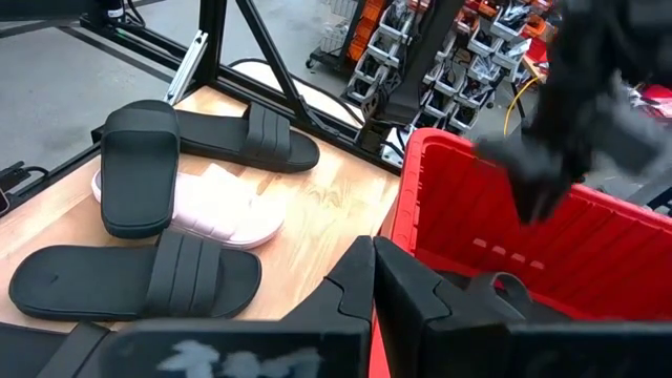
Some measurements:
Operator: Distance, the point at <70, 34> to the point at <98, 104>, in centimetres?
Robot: ~74.3 centimetres.
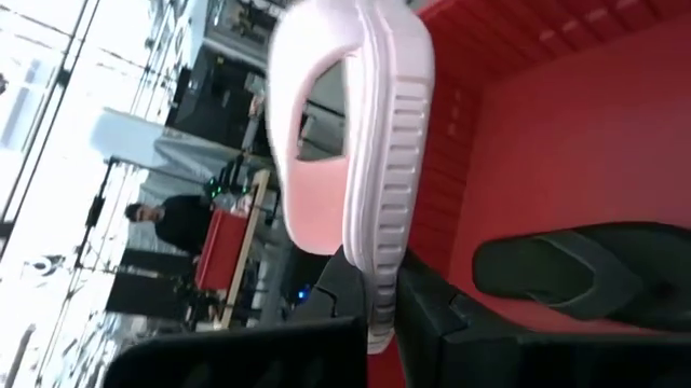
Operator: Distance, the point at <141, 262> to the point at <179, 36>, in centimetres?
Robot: ~210.2 centimetres.
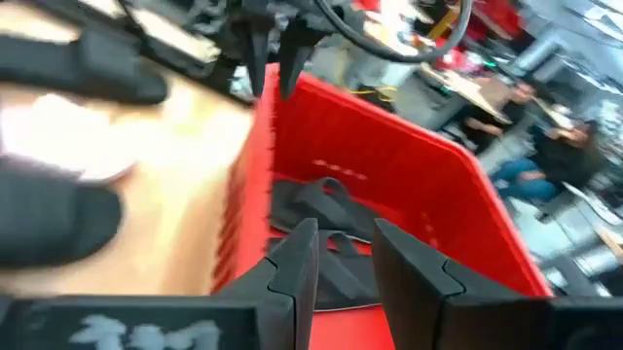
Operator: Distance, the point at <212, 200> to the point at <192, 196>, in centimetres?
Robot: ~3.2 centimetres.
